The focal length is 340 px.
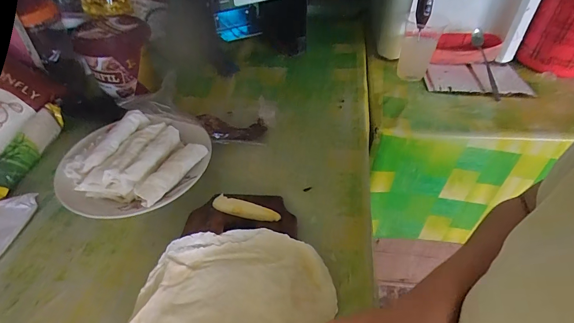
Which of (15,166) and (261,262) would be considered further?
(15,166)

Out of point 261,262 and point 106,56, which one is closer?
point 261,262

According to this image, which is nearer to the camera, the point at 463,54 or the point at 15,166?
the point at 15,166

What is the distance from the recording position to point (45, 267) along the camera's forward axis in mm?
389

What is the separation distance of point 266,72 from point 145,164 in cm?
41.0

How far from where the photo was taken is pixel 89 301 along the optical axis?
1.172 feet

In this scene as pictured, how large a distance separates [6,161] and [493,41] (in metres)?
0.926

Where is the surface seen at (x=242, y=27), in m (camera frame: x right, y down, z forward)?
(-0.108, -0.327, 0.821)

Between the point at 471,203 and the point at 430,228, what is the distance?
10.3 centimetres

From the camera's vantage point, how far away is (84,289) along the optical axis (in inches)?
14.41

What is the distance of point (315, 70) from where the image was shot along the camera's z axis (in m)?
0.823

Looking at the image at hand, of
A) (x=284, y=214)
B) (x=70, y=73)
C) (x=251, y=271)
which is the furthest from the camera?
(x=70, y=73)

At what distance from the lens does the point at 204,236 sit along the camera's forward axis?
381 millimetres

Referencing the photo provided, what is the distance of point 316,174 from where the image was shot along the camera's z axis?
0.488 metres

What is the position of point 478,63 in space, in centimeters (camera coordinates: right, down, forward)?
(43.0, -22.0, 75.8)

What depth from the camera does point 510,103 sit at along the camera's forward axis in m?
0.674

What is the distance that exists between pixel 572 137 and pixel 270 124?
19.90 inches

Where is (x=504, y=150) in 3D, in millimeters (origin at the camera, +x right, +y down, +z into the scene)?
(384, -19, 596)

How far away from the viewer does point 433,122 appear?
61.1 centimetres

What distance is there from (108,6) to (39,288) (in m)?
0.586

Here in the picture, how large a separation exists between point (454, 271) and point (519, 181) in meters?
0.458

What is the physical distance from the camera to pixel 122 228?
1.405 ft

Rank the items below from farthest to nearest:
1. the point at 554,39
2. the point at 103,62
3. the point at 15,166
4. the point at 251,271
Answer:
the point at 554,39, the point at 103,62, the point at 15,166, the point at 251,271
